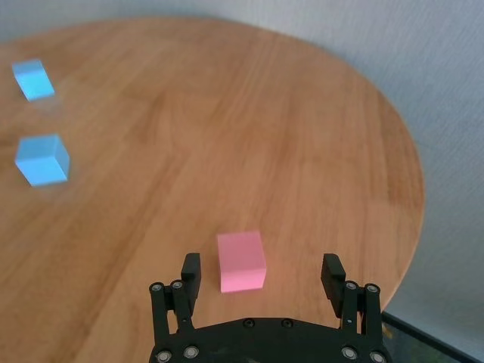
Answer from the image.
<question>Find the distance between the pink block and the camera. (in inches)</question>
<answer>7.9 inches</answer>
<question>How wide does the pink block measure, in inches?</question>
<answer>1.2 inches</answer>
